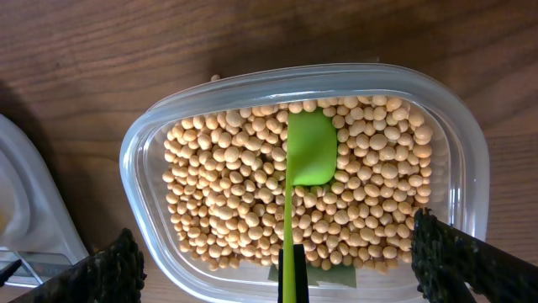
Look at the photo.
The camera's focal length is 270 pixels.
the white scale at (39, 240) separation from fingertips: 28.7 cm
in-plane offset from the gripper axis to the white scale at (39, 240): 22.4 cm to the left; 12.0 cm down
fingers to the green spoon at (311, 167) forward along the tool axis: 4.6 cm
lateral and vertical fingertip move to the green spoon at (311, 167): 2.2 cm to the right; 0.8 cm up
